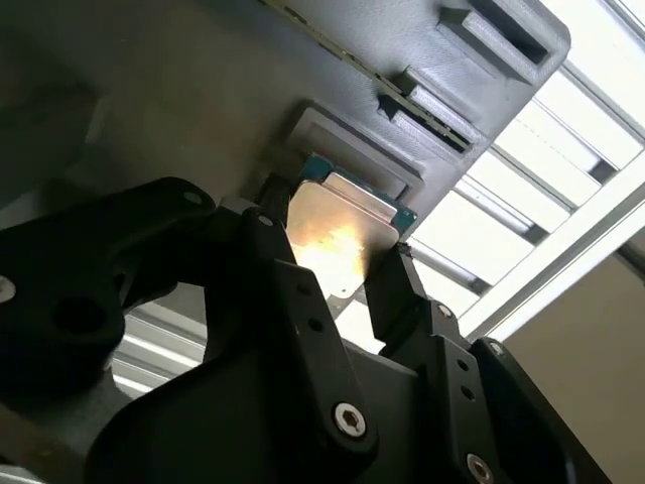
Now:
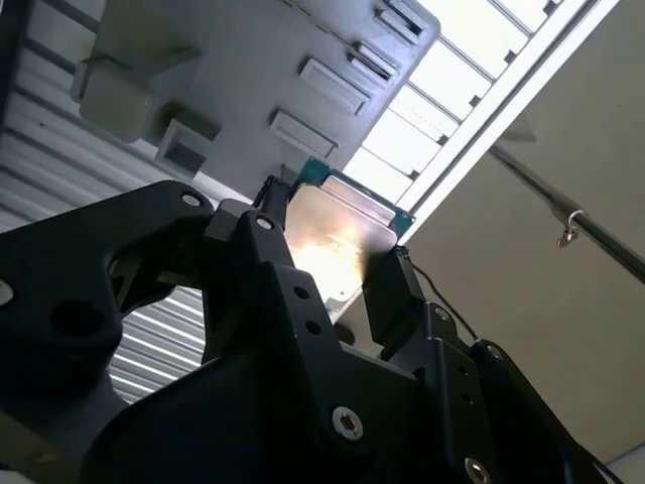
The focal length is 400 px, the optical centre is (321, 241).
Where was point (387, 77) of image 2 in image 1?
[464, 147]
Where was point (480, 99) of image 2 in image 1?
[615, 171]
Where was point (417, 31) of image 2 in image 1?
[534, 53]
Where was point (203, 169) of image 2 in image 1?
hidden
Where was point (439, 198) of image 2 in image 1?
[522, 321]
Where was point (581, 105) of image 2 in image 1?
hidden
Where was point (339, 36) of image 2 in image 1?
[363, 64]
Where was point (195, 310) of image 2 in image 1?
hidden
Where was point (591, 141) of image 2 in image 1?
hidden
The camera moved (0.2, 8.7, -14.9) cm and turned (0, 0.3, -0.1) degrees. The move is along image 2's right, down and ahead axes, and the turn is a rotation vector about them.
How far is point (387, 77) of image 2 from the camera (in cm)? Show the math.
In image 1: (464, 147)
Lens distortion: small
With the camera's turn undone = (464, 147) rotated by (0, -0.3, 0.1) degrees = (462, 147)
Shift in x = 462 - 387 = 75 px
Pixels from centre = 462 - 321 = 141 px
Depth = (focal length * move right - pixels from centre * move ahead) / shift = (400 * 0.2 - 141 * (-14.9)) / 75 = (80 - (-2100.9)) / 75 = 2180.9 / 75 = 29.1 cm
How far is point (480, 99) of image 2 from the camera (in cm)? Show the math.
In image 1: (615, 171)
Lens distortion: small
With the camera's turn undone = (615, 171) rotated by (0, -0.3, 0.1) degrees = (612, 172)
Shift in x = 612 - 480 = 132 px
Pixels from centre = 612 - 321 = 291 px
Depth = (focal length * move right - pixels from centre * move ahead) / shift = (400 * 0.2 - 291 * (-14.9)) / 132 = (80 - (-4335.9)) / 132 = 4415.9 / 132 = 33.5 cm
